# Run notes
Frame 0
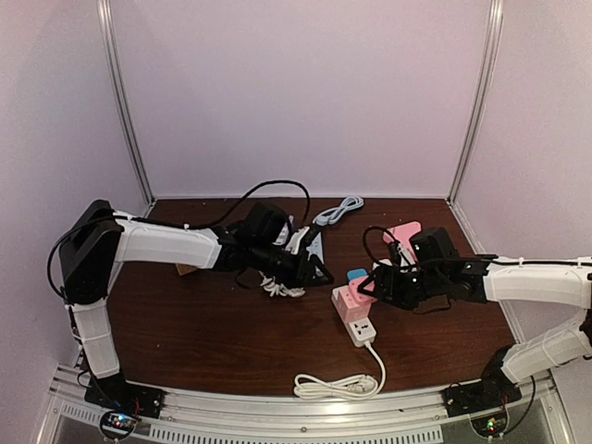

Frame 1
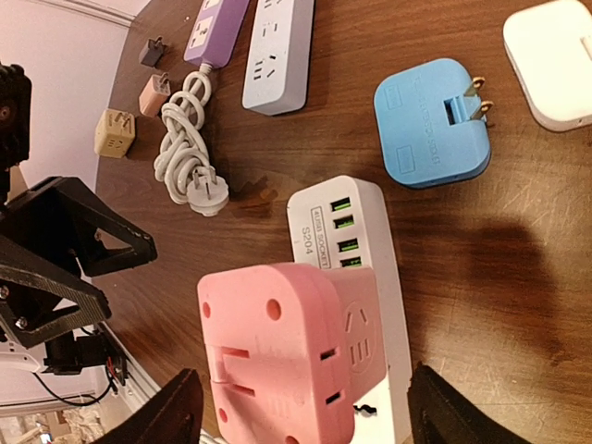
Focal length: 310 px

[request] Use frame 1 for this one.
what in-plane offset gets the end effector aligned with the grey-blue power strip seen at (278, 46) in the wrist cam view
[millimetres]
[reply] Left by 19 millimetres / up by 120 millimetres.
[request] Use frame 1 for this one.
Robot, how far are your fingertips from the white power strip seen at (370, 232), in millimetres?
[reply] Approximately 87 millimetres.
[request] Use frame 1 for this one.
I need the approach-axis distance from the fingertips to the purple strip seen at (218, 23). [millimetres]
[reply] Approximately 258 millimetres.
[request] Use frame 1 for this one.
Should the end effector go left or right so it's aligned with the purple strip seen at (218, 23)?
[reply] Left.
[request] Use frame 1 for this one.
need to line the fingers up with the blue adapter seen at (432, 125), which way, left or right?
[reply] Right.
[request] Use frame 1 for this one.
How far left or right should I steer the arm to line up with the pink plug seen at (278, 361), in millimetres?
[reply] Left by 8 millimetres.
